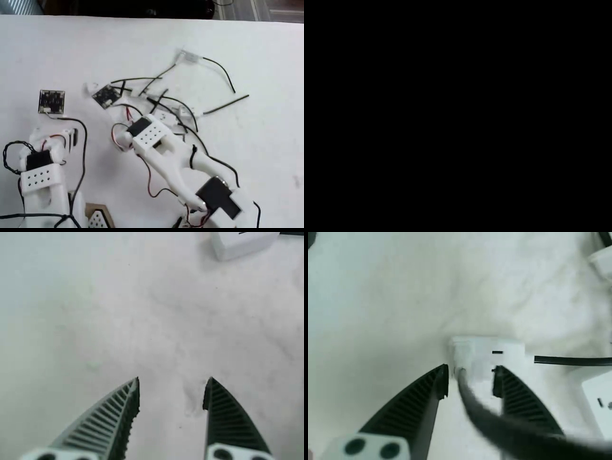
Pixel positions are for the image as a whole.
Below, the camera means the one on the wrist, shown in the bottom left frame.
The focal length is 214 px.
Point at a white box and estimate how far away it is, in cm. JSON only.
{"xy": [242, 241], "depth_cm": 16.7}
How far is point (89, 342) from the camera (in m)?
0.20
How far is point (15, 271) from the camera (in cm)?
22.8
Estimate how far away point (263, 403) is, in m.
0.16
